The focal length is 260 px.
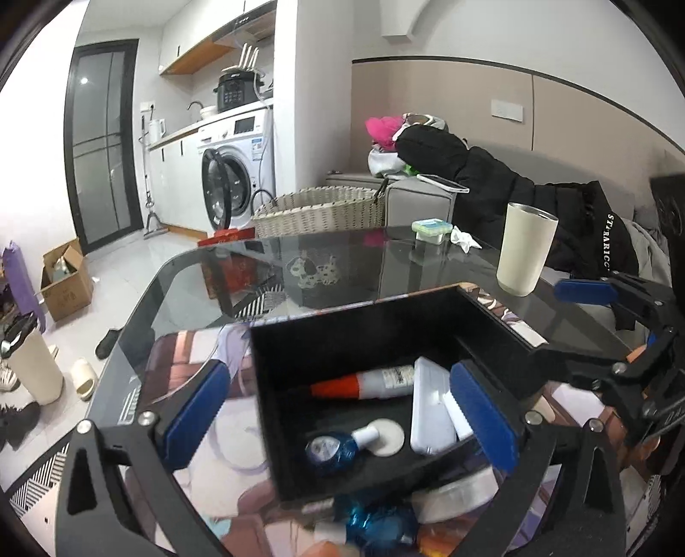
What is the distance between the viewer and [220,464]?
14.1cm

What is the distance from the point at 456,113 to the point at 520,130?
354mm

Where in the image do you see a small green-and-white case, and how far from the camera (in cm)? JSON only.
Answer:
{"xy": [430, 229], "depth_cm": 48.8}

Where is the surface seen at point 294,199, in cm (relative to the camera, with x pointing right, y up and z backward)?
(-20.5, 37.8, -111.1)

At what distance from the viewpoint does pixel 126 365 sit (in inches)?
8.31

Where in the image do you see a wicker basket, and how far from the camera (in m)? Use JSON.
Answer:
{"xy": [317, 212], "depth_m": 0.864}

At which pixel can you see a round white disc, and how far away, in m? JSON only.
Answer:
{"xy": [392, 435], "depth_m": 0.166}

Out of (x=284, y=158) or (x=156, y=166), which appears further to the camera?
(x=156, y=166)

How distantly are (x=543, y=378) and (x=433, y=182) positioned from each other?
0.654 metres

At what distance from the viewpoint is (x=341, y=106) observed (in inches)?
48.91

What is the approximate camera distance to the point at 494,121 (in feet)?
3.211

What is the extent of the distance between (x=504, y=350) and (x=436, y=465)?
10.9 cm

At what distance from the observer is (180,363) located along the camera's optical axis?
22.3cm

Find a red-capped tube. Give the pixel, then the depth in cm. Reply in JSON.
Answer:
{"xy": [364, 384], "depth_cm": 18.9}

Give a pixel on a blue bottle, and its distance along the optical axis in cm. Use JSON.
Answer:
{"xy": [332, 450], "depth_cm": 14.3}

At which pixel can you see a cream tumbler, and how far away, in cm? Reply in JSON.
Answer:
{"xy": [525, 253], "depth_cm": 30.7}

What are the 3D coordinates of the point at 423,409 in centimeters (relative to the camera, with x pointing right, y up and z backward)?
(5.8, -8.8, -16.5)

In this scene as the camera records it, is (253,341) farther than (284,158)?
No

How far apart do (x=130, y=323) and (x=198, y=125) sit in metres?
1.615

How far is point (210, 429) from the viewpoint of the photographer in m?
0.165

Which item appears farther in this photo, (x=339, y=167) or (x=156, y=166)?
(x=156, y=166)

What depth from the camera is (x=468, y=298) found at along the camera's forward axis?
201mm

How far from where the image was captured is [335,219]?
89.1cm
